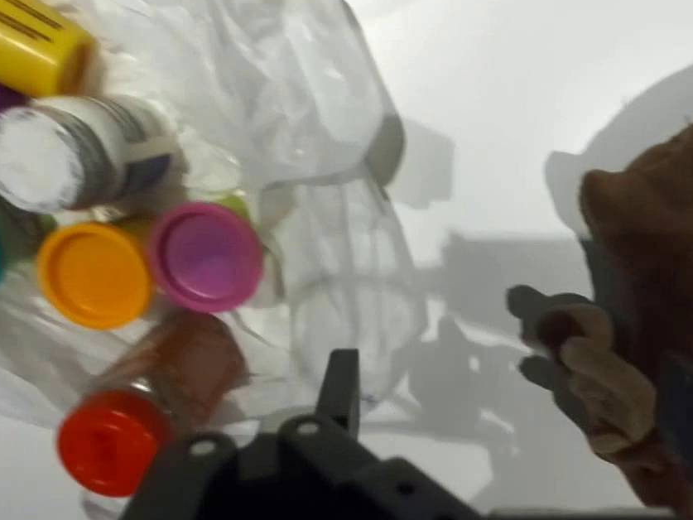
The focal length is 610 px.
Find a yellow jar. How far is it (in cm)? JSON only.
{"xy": [7, 40], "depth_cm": 25.9}
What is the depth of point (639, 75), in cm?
28.4
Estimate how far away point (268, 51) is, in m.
0.25
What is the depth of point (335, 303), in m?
0.29
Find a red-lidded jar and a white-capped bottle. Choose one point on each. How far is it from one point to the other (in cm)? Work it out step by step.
Red-lidded jar: pixel (114, 440), depth ≈ 24.9 cm
White-capped bottle: pixel (35, 159), depth ≈ 23.2 cm
Gap across the image ≈ 11.4 cm
Depth gap = 24.9 - 23.2 = 1.7 cm
Distance = √(gap across the image² + depth gap²) = √(11.4² + 1.7²) = 11.5 cm
